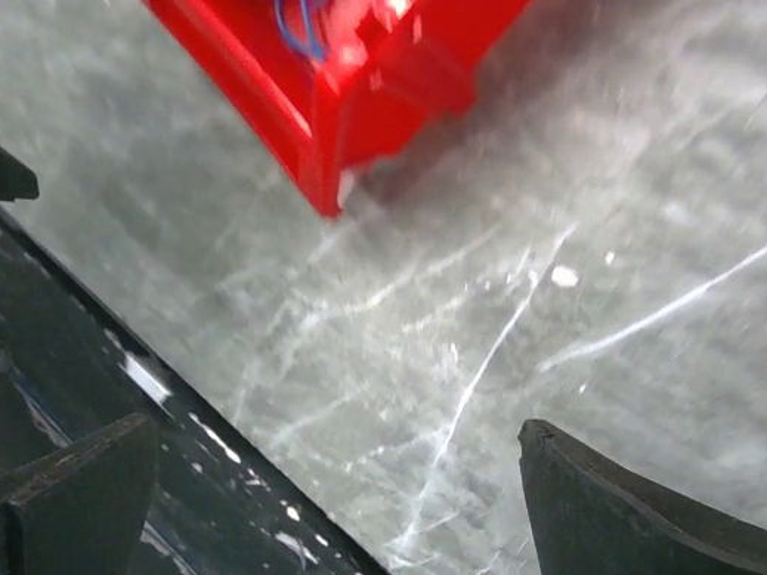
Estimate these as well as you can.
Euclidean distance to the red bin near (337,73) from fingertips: 3 inches
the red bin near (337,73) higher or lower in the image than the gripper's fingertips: higher
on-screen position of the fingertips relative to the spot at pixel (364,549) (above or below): above
